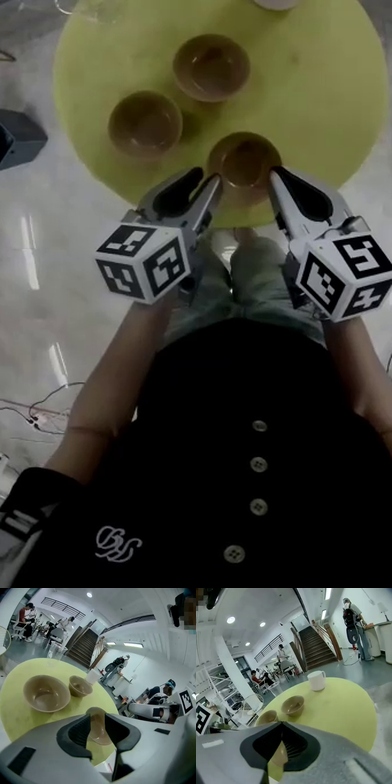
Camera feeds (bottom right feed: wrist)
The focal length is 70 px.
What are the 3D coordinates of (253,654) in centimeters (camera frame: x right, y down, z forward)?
(-469.2, -389.6, 663.2)

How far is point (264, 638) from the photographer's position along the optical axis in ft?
18.785

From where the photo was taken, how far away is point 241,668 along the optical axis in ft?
18.928

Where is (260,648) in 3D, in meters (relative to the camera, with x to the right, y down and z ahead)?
(-3.688, -4.334, 6.284)

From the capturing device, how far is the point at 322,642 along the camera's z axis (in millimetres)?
2920

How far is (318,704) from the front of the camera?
28.6 centimetres

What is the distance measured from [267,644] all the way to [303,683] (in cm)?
758.5

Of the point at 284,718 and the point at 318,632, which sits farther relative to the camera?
the point at 318,632

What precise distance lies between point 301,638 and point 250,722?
18.401 ft

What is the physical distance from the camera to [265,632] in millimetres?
5428

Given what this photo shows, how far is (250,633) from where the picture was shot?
14.671 ft

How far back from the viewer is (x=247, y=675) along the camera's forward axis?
6.275 meters

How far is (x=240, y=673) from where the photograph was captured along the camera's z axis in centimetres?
127.9

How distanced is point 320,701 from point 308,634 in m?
5.331

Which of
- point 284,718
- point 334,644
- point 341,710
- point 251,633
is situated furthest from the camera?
point 251,633

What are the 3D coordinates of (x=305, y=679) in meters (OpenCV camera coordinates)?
(0.342, -0.184, 1.993)

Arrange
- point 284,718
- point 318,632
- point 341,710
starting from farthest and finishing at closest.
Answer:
point 318,632 > point 284,718 > point 341,710

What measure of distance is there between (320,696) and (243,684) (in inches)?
67.28

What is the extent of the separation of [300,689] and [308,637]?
4.700 m

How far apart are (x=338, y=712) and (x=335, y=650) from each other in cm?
252.1

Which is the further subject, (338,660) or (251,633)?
(251,633)

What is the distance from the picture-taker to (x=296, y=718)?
0.266 m

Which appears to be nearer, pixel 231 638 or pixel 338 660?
pixel 338 660
